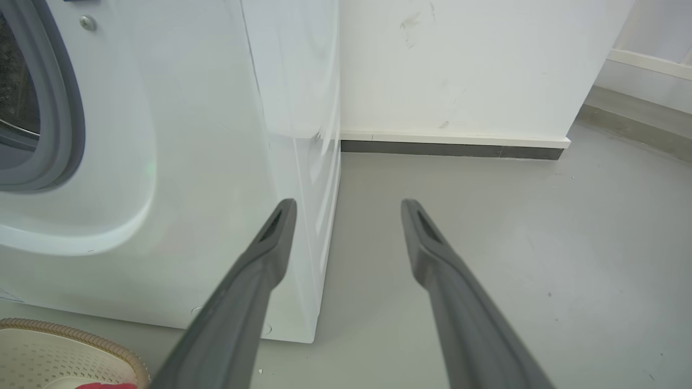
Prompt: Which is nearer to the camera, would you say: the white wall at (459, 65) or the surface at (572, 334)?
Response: The surface at (572, 334).

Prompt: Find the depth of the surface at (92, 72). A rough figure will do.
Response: 172 mm.

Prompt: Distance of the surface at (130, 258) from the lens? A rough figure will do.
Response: 288 mm.

